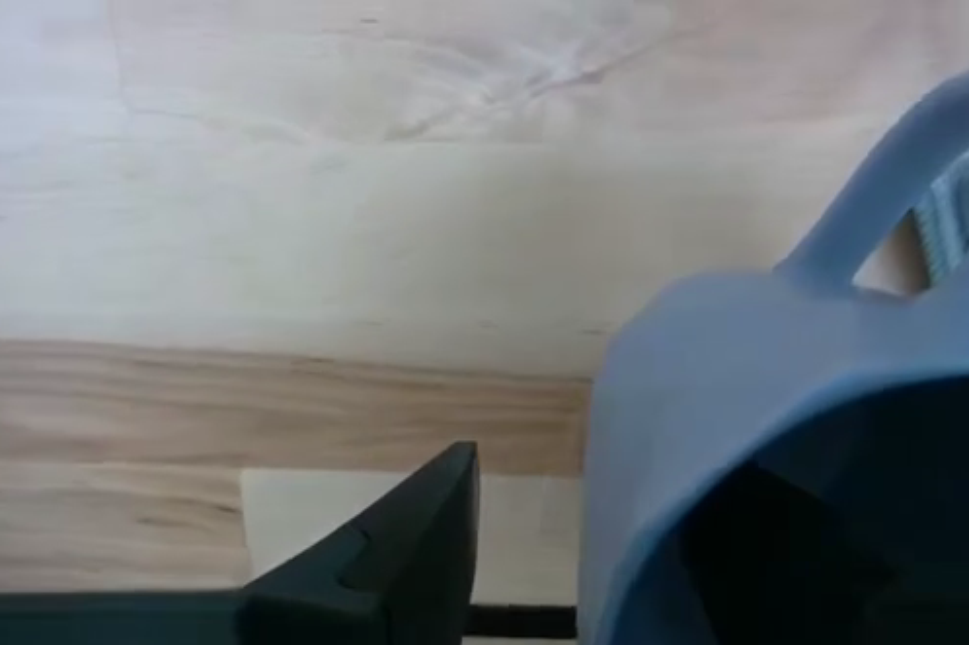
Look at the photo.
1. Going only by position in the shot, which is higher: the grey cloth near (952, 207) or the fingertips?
the grey cloth near (952, 207)
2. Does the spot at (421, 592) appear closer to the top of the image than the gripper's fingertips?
no
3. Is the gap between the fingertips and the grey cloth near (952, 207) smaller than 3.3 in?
no
